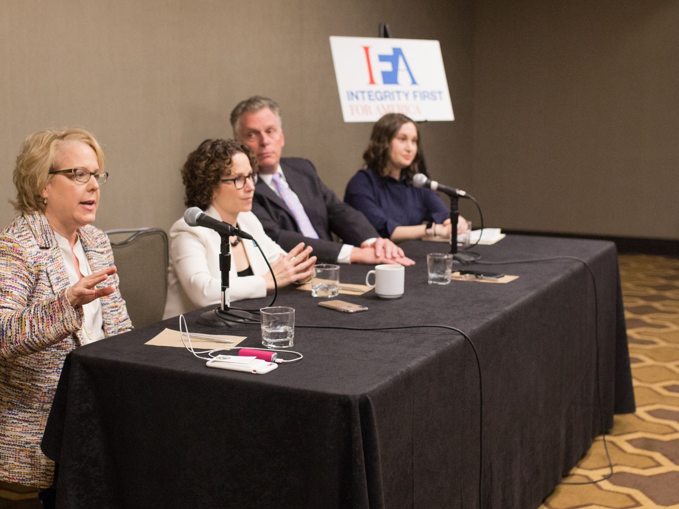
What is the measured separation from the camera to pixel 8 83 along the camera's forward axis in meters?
3.31

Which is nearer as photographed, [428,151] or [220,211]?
[220,211]

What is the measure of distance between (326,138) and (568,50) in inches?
127

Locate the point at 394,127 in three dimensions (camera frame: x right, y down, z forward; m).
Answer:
(0.27, -0.62, 4.12)

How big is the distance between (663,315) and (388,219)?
2198mm

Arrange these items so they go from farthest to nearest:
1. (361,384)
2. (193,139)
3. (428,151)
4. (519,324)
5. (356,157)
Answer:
(428,151), (356,157), (193,139), (519,324), (361,384)

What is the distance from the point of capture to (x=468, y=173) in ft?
27.1

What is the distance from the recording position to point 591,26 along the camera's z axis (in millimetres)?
7628

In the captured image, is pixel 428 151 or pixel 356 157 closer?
pixel 356 157

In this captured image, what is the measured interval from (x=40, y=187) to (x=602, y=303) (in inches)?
83.9

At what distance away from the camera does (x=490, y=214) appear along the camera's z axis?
8333 mm

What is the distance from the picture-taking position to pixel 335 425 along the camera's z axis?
164 centimetres

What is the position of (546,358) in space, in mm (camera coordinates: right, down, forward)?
(650, 327, 2656)

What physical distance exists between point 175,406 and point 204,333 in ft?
1.14

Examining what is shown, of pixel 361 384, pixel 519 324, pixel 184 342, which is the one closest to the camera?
pixel 361 384

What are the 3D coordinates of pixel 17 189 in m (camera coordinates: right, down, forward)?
(-0.88, -0.18, 2.28)

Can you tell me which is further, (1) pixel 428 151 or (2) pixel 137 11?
(1) pixel 428 151

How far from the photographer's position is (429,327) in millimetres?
2150

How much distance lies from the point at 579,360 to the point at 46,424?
1.83 metres

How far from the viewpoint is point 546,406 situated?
2680 millimetres

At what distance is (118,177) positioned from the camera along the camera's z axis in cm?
390

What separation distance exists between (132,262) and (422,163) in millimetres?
1890

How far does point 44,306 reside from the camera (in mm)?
2008
